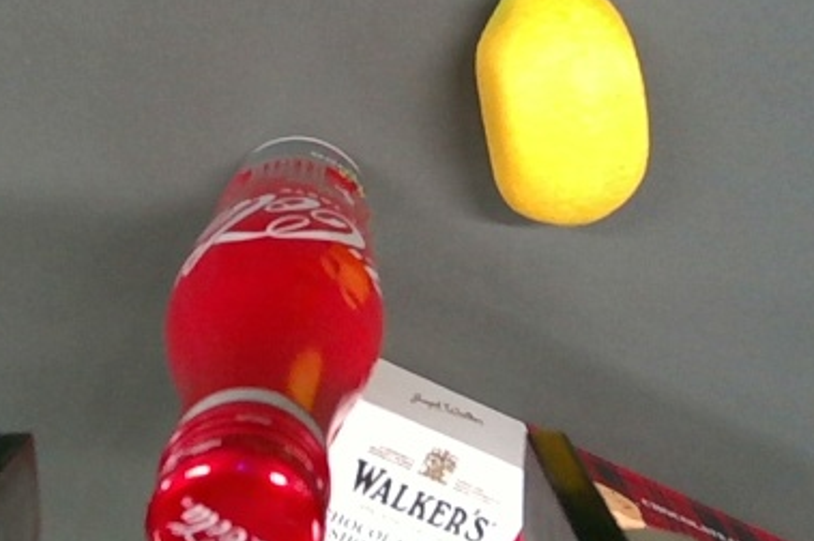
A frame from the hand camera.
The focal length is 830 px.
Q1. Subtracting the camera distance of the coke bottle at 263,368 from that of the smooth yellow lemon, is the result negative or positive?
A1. positive

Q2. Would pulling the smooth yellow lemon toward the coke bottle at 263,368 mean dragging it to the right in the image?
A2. no

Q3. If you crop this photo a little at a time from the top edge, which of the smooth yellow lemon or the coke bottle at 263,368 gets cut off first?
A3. the smooth yellow lemon

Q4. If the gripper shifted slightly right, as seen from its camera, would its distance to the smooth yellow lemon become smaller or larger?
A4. smaller

